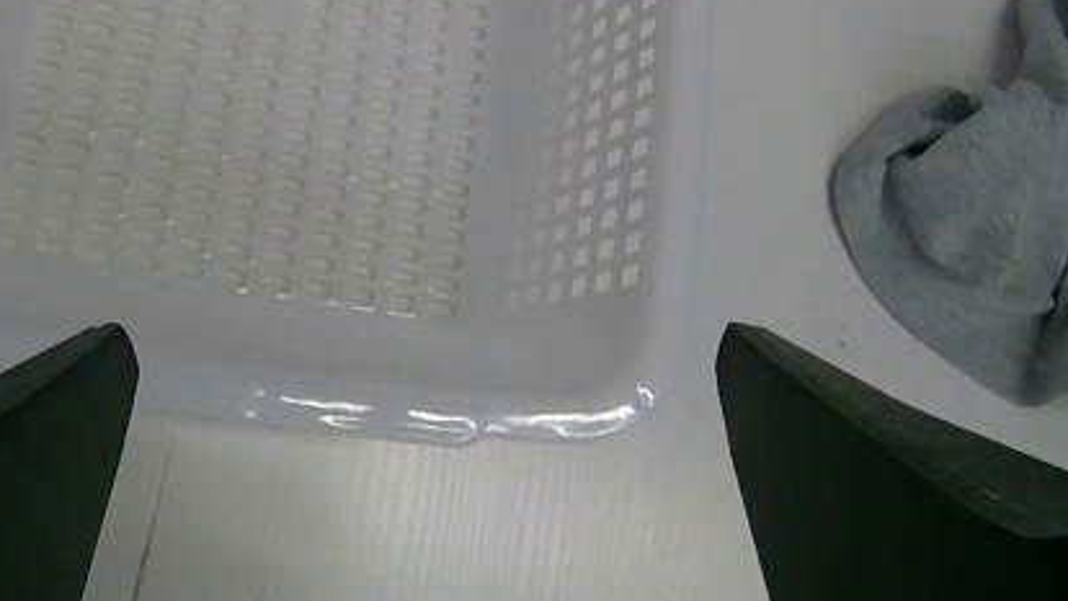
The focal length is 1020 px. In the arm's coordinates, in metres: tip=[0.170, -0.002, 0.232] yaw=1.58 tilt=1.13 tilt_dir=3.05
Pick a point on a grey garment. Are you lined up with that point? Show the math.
Grey garment: pixel (1015, 220)
Spot straight below the gripper: (337, 401)
Offset right in the image ≈ 0.283 m
Offset up in the image ≈ 0.080 m
Image right, in the arm's axes = (cos(yaw), sin(yaw)) = (cos(1.58), sin(1.58)) = (-0.009, 1.000)
Image up, in the arm's axes = (-sin(yaw), cos(yaw)) = (-1.000, -0.009)
Move = offset right * image right + offset up * image up = 0.283 * (-0.009, 1.000) + 0.080 * (-1.000, -0.009) = (-0.083, 0.282) m
Goal = tip + move = (0.170, -0.002) + (-0.083, 0.282) = (0.087, 0.280) m
Distance to move = sqrt((-0.083)^2 + 0.282^2) = 0.294 m
Lined up (within 0.02 m)? 0.294 >= 0.02, so no
